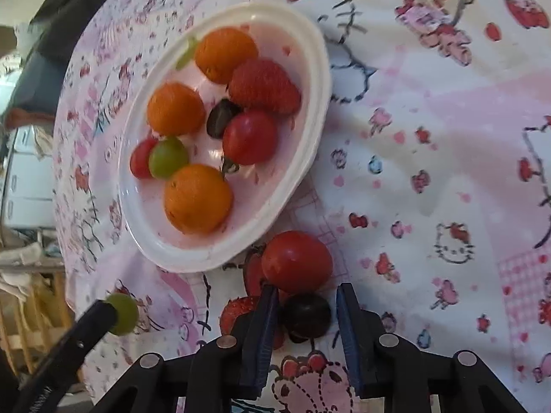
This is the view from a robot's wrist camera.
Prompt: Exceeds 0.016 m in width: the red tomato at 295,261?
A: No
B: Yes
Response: B

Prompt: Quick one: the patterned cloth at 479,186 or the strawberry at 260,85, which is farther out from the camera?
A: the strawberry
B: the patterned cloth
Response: A

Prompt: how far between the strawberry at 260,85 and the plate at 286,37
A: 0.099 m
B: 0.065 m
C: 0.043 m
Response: C

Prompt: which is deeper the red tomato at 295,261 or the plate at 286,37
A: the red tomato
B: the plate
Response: B

